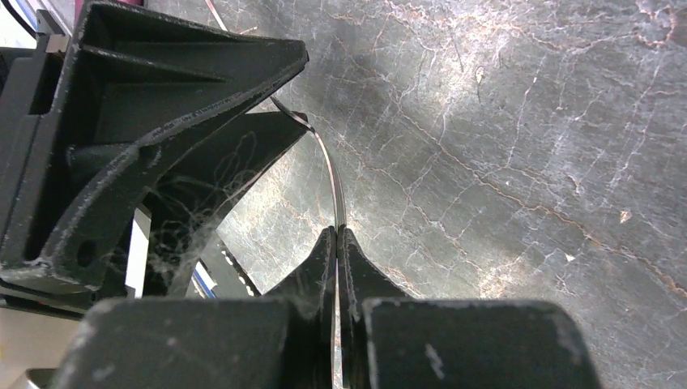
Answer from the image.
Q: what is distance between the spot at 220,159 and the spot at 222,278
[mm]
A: Straight-line distance, the spot at 220,159 to the spot at 222,278: 178 millimetres.
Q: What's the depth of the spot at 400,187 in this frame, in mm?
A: The camera is separated from the spot at 400,187 by 176 millimetres.
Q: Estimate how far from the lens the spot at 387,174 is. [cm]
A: The camera sees the spot at 387,174 at a depth of 17.9 centimetres.
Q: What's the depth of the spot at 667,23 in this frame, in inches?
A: The depth of the spot at 667,23 is 4.1 inches.
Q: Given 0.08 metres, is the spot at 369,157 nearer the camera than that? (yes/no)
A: no
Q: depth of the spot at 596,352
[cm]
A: The distance between the lens and the spot at 596,352 is 13.7 centimetres.
